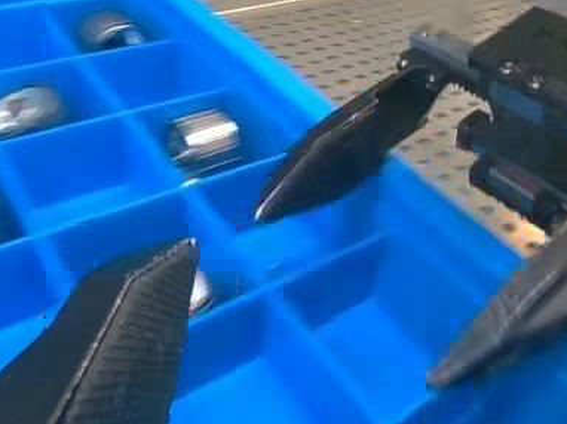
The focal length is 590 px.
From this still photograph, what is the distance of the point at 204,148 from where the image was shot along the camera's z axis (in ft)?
0.793

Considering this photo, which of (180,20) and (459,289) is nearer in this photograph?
(459,289)

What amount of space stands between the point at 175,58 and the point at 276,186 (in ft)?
0.484

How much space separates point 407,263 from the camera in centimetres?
20.3

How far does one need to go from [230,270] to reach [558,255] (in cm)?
10.6

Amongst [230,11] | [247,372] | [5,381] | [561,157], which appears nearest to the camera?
[5,381]

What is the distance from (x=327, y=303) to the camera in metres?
0.206

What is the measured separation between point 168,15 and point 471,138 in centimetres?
18.3

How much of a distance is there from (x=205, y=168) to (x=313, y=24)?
243 mm

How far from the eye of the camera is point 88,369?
0.067 m

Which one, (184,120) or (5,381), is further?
(184,120)

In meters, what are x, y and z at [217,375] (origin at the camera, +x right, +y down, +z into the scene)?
(-0.021, 0.053, 0.189)

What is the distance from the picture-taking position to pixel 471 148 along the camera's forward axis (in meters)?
0.192

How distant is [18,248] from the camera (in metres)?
0.189

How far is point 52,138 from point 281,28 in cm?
24.8

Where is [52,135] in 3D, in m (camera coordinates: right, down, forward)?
(-0.089, -0.030, 0.233)

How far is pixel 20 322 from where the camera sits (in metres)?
0.201

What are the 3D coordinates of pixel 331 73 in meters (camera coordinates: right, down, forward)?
(0.033, -0.092, 0.385)

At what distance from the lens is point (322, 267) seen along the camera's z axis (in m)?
0.196

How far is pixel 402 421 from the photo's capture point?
0.154 metres

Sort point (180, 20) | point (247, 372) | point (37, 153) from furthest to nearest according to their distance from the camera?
point (180, 20) → point (37, 153) → point (247, 372)

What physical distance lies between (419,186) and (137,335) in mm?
142
